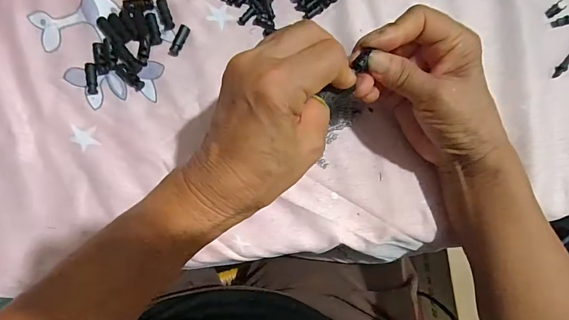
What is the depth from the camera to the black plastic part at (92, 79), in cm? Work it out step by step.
Edge pixels: (90, 62), (92, 94)
Physical span across the line of sight ≈ 2.7 cm
Apparent span = √((92 - 90)² + (94 - 62)²) = 32 px
Focal length ≈ 360 px
Distance from the camera = focal length · physical span / apparent span = 360 · 2.7 / 32 = 30.4 cm
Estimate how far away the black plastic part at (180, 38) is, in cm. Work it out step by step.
Edge pixels: (186, 25), (171, 56)
Physical span across the line of sight ≈ 2.9 cm
Apparent span = √((186 - 171)² + (56 - 25)²) = 34 px
Distance from the camera = focal length · physical span / apparent span = 360 · 2.9 / 34 = 30.7 cm
